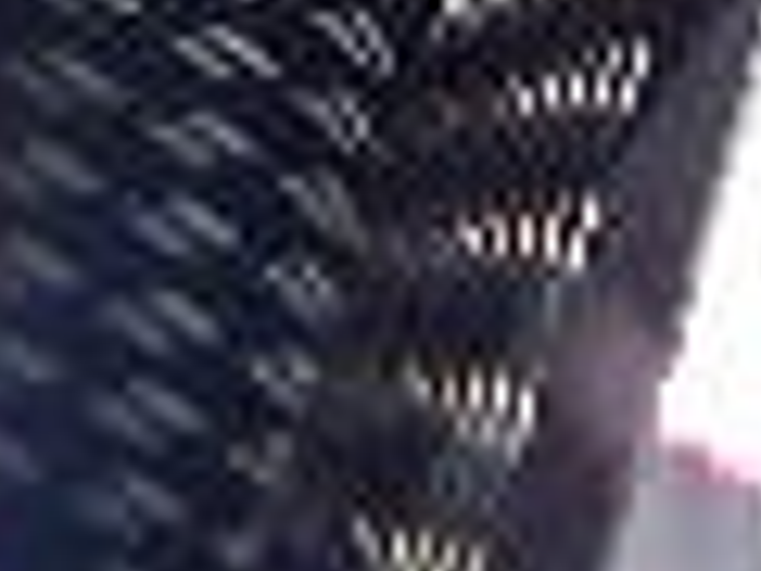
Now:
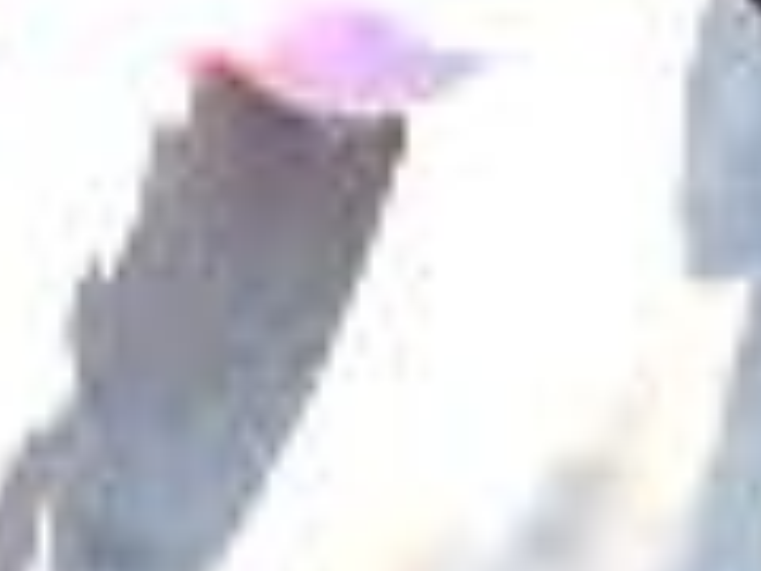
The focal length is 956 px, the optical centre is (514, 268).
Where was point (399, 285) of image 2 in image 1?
out of view
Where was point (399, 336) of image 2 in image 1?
out of view
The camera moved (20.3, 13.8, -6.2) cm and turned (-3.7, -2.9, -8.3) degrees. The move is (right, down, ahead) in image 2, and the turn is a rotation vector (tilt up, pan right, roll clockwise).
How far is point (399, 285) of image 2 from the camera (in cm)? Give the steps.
In image 1: out of view, so can't triangulate
Depth ≈ 49.7 cm
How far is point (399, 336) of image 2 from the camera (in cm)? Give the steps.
In image 1: out of view, so can't triangulate
Depth ≈ 50.2 cm
